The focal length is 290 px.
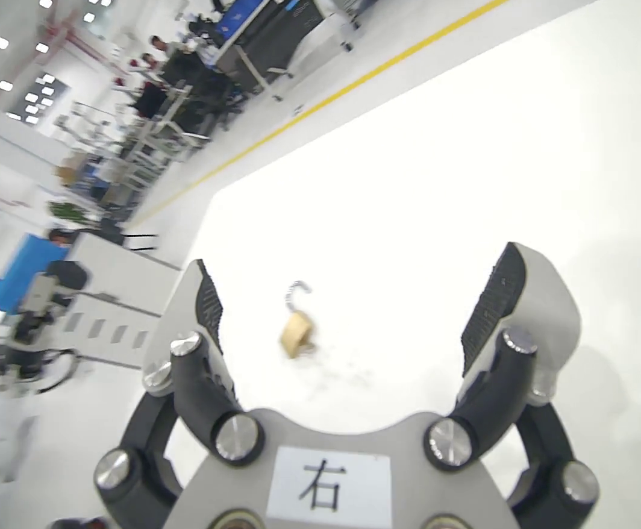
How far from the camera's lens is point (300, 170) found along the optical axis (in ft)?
1.647

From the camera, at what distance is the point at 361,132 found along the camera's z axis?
41.7cm

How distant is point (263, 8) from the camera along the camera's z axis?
2317 mm

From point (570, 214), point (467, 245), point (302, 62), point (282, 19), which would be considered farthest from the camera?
point (302, 62)

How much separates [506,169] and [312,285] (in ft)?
0.785

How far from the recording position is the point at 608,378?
15.4cm

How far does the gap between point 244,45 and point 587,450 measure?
12.014 feet

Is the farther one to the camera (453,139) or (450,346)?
(453,139)

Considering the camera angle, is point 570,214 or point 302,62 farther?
point 302,62

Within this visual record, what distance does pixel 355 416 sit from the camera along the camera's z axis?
0.851ft

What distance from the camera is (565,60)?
23.3 cm

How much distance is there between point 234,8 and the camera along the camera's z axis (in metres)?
2.342

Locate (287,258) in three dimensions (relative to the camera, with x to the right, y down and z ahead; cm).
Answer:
(-4.6, -1.0, 42.5)

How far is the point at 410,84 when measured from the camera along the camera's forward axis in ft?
5.093

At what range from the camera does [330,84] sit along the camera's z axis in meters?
2.315

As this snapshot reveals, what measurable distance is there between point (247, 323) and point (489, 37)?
1.756 metres

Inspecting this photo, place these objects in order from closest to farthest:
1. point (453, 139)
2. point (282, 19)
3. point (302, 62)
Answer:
1. point (453, 139)
2. point (282, 19)
3. point (302, 62)

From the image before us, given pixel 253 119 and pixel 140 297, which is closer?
pixel 140 297

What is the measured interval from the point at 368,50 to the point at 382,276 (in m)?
2.474

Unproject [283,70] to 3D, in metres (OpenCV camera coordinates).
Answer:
(-0.429, -2.298, 3.197)

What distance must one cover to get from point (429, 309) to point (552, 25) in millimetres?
326

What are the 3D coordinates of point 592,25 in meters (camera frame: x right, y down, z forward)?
(0.260, -0.226, 0.224)

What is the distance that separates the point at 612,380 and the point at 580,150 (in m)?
0.169
